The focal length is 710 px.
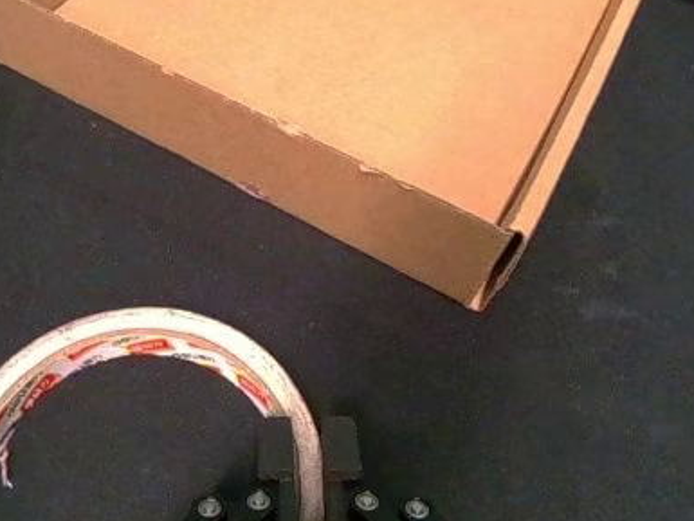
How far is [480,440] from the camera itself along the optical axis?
19.7cm

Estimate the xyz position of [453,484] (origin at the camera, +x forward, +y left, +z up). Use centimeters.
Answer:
(18.9, -2.7, -5.7)

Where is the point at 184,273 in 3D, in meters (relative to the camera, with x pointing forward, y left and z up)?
(0.210, 0.049, -0.004)

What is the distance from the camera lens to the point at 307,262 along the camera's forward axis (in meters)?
0.219

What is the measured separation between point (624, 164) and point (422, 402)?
0.406ft

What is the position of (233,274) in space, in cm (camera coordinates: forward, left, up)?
(21.3, 3.4, -0.4)

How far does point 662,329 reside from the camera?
0.225 metres

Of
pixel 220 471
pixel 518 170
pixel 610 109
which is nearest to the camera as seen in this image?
pixel 220 471

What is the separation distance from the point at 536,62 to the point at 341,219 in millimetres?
122

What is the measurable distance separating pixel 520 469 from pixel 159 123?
0.490ft

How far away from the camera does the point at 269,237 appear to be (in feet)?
0.728

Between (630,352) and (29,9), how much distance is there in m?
0.213

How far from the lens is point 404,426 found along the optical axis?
195 mm

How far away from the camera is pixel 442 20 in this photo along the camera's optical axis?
0.956 feet

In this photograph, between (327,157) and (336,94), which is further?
(336,94)

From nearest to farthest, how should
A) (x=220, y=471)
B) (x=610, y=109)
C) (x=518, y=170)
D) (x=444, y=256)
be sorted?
(x=220, y=471), (x=444, y=256), (x=518, y=170), (x=610, y=109)

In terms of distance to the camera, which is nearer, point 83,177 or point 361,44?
point 83,177

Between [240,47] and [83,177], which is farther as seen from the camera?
[240,47]

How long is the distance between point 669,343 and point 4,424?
0.190 m

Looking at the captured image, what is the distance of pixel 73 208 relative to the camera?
21.7cm

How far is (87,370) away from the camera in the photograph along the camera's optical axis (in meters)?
0.190

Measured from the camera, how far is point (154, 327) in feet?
0.626
